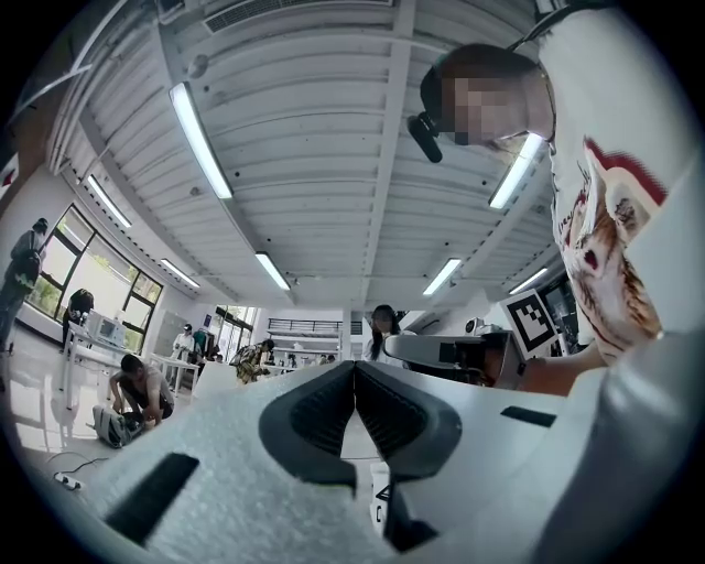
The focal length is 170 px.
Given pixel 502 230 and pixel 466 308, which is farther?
pixel 466 308

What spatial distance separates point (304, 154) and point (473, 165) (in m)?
1.867

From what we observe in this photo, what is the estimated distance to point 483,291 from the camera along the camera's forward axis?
12.323 feet

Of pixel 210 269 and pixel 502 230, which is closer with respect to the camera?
pixel 502 230

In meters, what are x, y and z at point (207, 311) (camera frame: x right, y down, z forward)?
(-5.142, 1.069, 4.805)

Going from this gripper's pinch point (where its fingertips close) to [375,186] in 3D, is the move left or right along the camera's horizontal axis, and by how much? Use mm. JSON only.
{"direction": "right", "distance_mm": 267}

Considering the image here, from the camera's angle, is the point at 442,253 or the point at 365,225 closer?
the point at 365,225

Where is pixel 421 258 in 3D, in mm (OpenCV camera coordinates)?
(1291, -428, 2921)

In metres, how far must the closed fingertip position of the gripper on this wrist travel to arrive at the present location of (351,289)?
3.901

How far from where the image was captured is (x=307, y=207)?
79.88 inches

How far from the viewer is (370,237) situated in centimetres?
232.9

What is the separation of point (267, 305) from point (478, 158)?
5432 mm

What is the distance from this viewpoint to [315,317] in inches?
210.49

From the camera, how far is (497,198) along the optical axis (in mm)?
1321

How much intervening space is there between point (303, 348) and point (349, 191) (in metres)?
3.448

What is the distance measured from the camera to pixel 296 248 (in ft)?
8.918

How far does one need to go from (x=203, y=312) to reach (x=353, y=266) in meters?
5.597

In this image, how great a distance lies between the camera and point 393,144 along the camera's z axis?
1.223 metres

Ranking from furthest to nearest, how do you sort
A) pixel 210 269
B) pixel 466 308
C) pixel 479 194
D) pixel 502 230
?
pixel 466 308
pixel 210 269
pixel 502 230
pixel 479 194

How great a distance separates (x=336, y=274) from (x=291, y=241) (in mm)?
1202

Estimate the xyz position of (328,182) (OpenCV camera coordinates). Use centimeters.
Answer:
(-26.0, -113.8, 172.9)

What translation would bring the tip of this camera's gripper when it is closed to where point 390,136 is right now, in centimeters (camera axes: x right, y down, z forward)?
(33.8, -134.6, 106.6)

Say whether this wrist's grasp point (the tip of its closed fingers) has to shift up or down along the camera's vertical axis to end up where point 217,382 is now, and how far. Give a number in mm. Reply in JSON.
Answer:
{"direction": "down", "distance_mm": 368}

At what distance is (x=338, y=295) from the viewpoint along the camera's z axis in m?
4.315

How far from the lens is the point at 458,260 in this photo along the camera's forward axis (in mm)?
2239

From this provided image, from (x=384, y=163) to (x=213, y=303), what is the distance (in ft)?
19.105

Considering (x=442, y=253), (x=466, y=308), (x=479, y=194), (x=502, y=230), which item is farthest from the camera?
(x=466, y=308)
